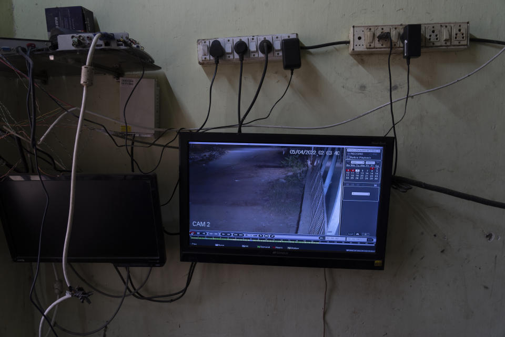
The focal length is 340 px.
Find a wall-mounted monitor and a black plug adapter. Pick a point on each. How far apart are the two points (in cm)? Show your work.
Wall-mounted monitor: at (285, 198), depth ~ 75.5 cm
Black plug adapter: at (411, 41), depth ~ 74.1 cm
Offset in the image plane ~ 44.0 cm
Depth offset = 75.5 - 74.1 = 1.4 cm
Distance = sqrt(offset in the image plane**2 + depth offset**2) = sqrt(44.0**2 + 1.4**2) = 44.0 cm
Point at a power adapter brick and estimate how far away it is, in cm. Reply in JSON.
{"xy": [291, 53], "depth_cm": 76.8}
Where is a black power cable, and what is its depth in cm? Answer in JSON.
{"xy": [391, 96], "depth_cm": 78.1}
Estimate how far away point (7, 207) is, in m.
0.781
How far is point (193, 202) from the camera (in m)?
0.774
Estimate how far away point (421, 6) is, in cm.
77.8
